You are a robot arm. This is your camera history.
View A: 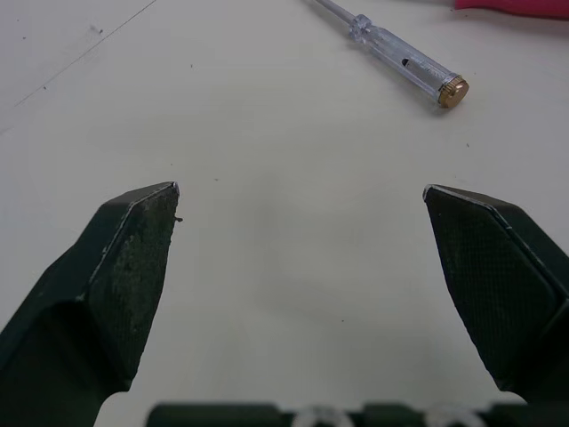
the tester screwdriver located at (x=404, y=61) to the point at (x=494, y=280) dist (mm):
142
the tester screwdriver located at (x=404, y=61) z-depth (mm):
176
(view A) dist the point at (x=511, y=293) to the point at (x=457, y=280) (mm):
19
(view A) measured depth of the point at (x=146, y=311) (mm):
74
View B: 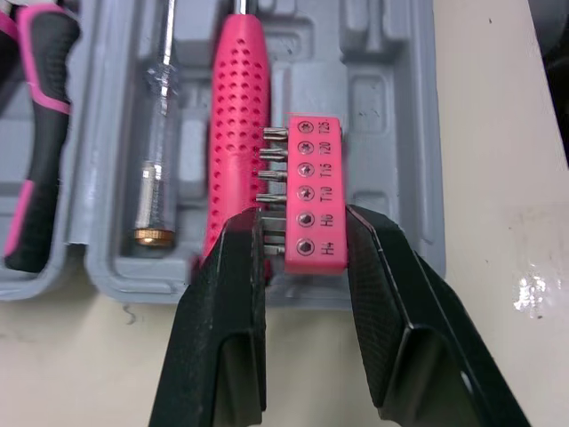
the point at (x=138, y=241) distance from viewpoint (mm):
120
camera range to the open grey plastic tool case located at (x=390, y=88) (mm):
135
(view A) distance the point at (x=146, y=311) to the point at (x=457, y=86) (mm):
155
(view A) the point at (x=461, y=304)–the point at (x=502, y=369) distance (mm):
17
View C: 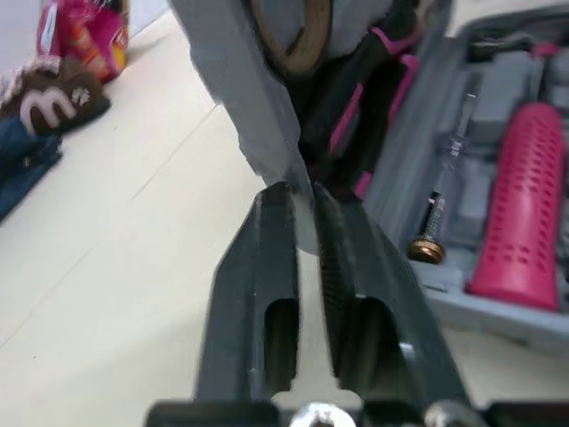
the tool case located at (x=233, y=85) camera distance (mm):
81
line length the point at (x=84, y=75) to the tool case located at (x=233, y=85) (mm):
457
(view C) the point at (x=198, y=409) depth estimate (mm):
49
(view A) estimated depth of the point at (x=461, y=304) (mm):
80
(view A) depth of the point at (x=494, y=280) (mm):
68
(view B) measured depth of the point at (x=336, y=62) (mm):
127
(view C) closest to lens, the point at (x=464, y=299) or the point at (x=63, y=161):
point at (x=464, y=299)
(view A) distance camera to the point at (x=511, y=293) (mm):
63
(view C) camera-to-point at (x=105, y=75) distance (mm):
516
